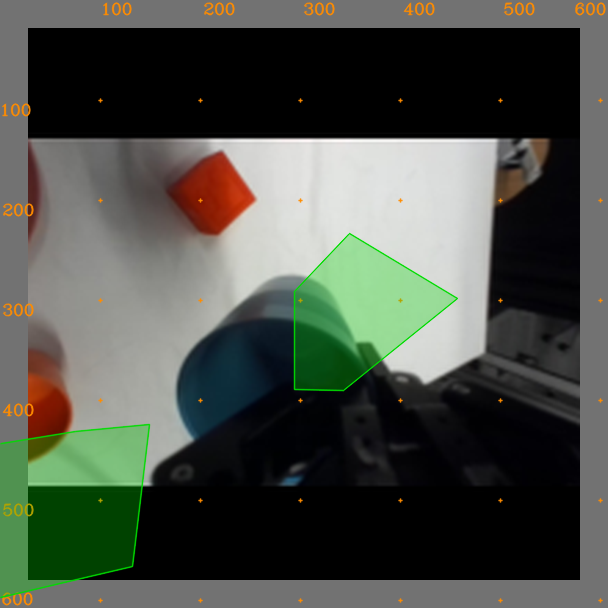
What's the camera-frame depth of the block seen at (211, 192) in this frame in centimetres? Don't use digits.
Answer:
Thirty-two centimetres
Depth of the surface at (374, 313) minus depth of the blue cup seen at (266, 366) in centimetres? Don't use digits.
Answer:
Thirty-three centimetres
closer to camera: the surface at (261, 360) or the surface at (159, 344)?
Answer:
The surface at (261, 360)
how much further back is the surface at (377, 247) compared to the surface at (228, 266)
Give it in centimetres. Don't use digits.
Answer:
Eleven centimetres
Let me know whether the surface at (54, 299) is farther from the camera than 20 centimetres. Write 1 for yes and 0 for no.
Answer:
1
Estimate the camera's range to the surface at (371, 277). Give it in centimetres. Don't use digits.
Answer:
Fifty-one centimetres
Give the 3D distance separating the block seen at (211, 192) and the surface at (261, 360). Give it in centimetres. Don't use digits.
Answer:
Twenty centimetres
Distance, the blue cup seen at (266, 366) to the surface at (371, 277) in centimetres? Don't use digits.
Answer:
Thirty-five centimetres
